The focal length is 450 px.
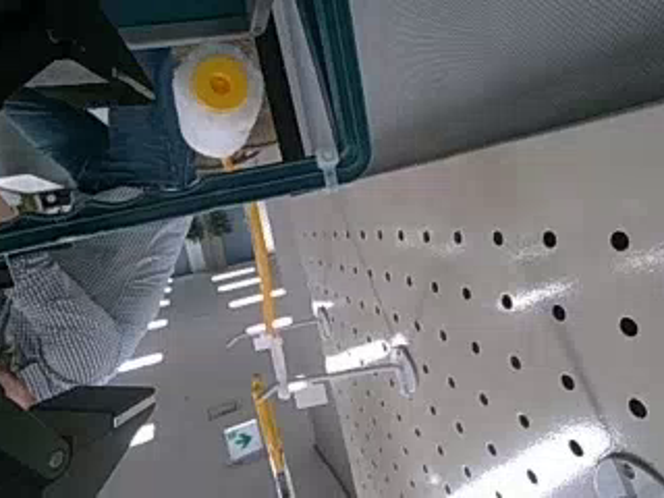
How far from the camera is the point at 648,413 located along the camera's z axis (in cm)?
14.0

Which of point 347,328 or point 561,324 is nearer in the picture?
point 561,324

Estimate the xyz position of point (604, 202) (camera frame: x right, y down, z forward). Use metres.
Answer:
(0.088, -0.015, 0.140)

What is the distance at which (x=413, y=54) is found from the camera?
269 millimetres

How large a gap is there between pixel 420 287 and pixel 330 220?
13.9 cm

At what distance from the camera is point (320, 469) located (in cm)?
301.2

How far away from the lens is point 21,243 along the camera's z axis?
0.156 m

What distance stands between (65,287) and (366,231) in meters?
0.893

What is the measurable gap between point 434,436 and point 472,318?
0.372ft

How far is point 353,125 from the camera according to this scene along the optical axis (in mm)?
167

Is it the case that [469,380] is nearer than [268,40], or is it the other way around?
[469,380]

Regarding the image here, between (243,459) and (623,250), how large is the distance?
3462 mm

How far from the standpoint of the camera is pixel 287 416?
135.72 inches

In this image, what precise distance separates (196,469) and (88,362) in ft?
8.339

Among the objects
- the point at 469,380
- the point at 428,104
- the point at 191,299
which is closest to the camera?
the point at 469,380

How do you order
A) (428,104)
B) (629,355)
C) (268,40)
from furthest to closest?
(268,40) → (428,104) → (629,355)

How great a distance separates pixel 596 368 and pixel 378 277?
0.176m

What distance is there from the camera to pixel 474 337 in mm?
225

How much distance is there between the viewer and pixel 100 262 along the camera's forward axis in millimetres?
1104

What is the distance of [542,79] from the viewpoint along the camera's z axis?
0.186 m

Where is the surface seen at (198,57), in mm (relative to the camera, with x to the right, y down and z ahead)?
(-63, -92, 220)

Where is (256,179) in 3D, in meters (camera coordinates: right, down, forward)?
(-0.027, -0.025, 0.165)
